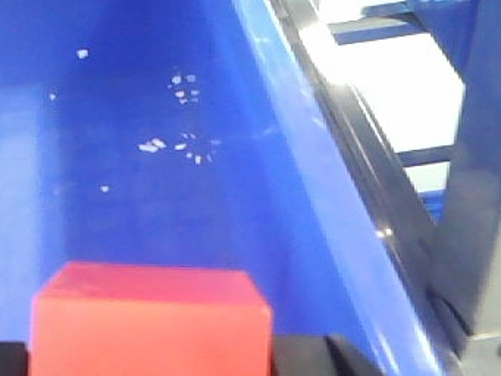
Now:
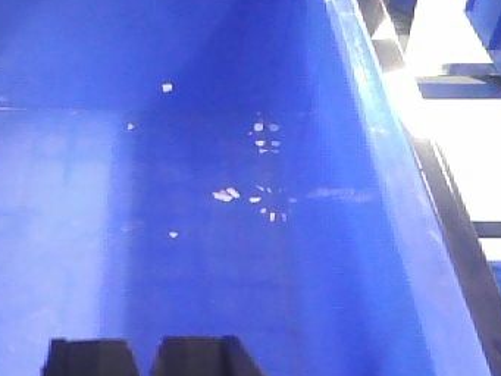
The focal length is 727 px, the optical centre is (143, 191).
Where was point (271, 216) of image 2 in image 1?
[196, 159]
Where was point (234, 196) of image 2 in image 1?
[159, 146]
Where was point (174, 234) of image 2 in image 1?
[105, 188]
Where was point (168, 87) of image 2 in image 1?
[83, 53]
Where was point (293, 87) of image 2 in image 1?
[197, 30]
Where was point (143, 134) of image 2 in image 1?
[65, 101]
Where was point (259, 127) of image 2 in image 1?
[177, 79]
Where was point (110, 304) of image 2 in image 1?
[50, 262]
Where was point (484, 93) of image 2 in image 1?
[400, 32]
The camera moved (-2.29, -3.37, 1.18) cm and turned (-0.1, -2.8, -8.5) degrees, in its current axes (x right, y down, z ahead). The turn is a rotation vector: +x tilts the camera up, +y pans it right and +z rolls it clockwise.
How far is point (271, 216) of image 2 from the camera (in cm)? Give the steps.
Match in image 1: (196, 159)
Lens distortion: small
With the camera's turn undone = (196, 159) rotated by (0.1, 2.8, 8.5) degrees = (236, 168)
Disparity in y = 168 - 216 = -48 px
Pixels from centre = 168 - 191 = -23 px
Depth = (focal length * move down - pixels from centre * move ahead) / disparity = (727 * (-3.37) - (-23) * 1.18) / (-48) = (-2449.99 - (-27.14)) / (-48) = -2422.85 / (-48) = 50.5 cm
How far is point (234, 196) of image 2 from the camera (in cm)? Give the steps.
Match in image 1: (159, 146)
Lens distortion: small
With the camera's turn undone = (159, 146) rotated by (0.1, 2.8, 8.5) degrees = (201, 150)
Disparity in y = 150 - 196 = -46 px
Pixels from centre = 150 - 191 = -41 px
Depth = (focal length * move down - pixels from centre * move ahead) / disparity = (727 * (-3.37) - (-41) * 1.18) / (-46) = (-2449.99 - (-48.38)) / (-46) = -2401.61 / (-46) = 52.2 cm
